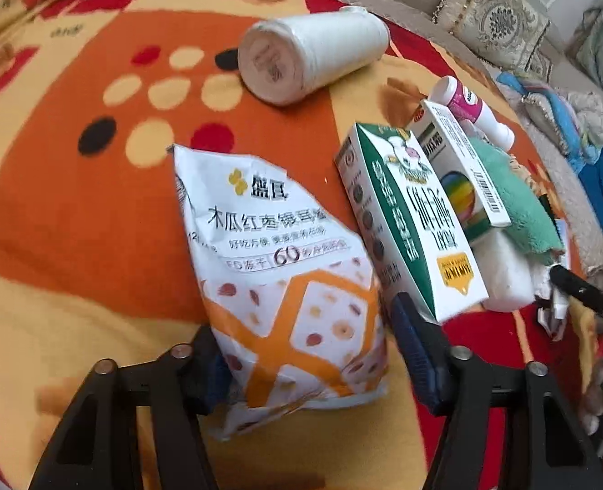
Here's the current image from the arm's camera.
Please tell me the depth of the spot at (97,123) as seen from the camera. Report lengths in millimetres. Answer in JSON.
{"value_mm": 139}
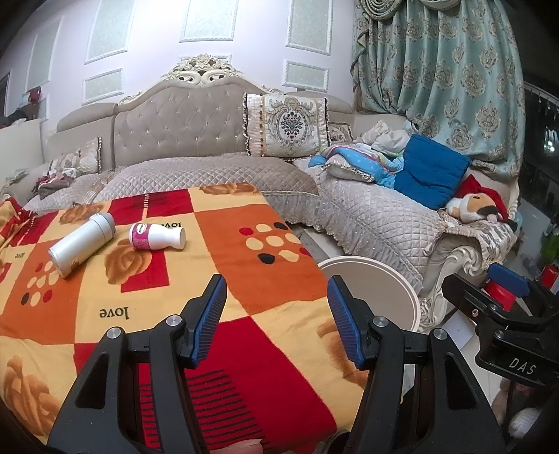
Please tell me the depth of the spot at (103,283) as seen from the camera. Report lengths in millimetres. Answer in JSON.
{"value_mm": 269}
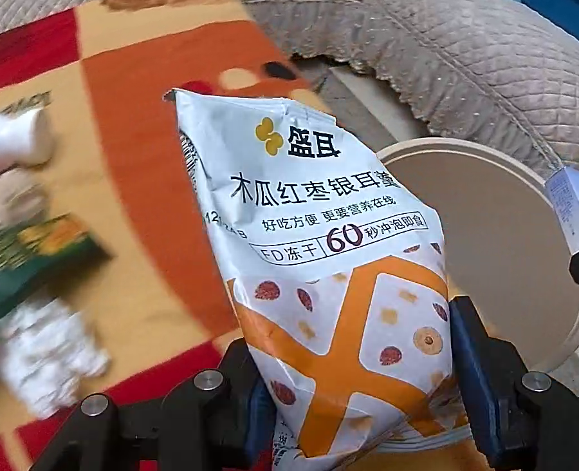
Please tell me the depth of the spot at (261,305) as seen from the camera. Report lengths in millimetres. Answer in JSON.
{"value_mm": 91}
